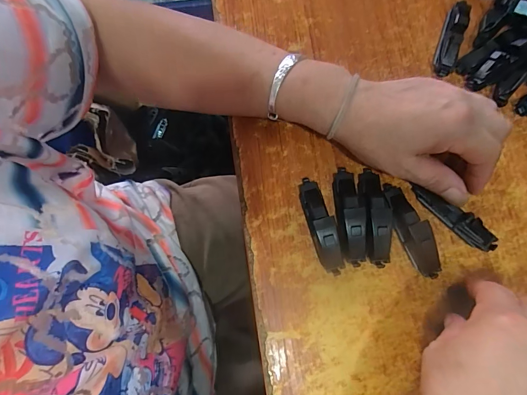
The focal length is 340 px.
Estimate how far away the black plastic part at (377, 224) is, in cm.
28.5
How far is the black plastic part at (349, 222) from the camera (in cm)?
28.4
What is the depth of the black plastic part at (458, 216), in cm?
29.0
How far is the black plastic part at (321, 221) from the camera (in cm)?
28.3
